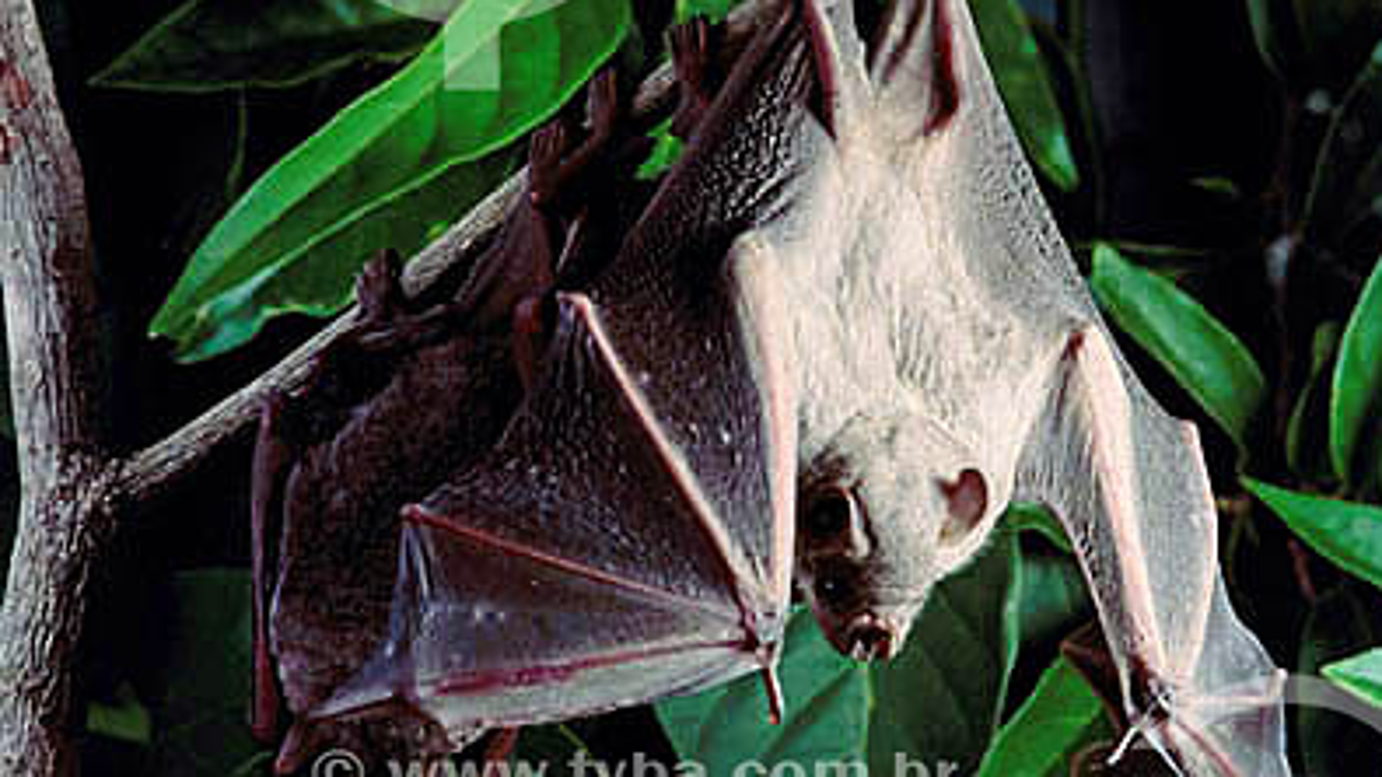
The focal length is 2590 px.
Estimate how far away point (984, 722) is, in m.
0.448
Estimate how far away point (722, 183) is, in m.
0.329
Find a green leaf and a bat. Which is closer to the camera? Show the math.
Green leaf: pixel (418, 120), depth: about 39.6 cm
Bat: pixel (823, 421), depth: about 32.5 cm
Comparison: 32.5 < 39.6
Answer: bat
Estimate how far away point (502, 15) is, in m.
0.407
